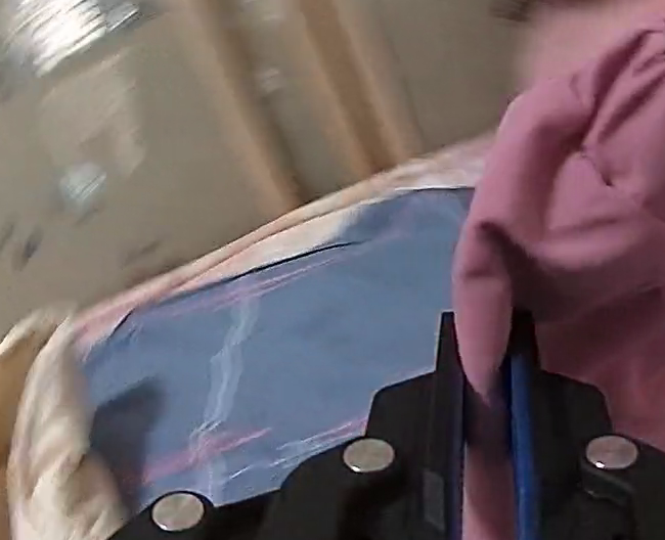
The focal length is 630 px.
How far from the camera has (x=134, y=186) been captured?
104.4 cm

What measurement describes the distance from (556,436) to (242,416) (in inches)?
21.26

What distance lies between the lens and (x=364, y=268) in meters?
0.750

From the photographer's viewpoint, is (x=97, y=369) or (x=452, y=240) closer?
(x=452, y=240)

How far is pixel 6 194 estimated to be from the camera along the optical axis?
103.1 cm

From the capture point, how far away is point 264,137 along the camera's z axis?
40.67 inches

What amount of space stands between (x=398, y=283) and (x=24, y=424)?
42.0cm

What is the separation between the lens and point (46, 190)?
3.396 feet

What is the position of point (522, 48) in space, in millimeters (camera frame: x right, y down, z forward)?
(317, -378, 994)

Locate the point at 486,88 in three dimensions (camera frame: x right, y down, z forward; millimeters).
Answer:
(258, -309, 1020)

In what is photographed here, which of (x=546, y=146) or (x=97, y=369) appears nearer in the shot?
(x=546, y=146)

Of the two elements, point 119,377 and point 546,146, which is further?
point 119,377

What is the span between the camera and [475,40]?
98.3 cm

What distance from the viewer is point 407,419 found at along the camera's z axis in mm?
94

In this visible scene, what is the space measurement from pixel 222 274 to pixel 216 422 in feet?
1.105

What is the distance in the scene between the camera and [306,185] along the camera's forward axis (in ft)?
3.587
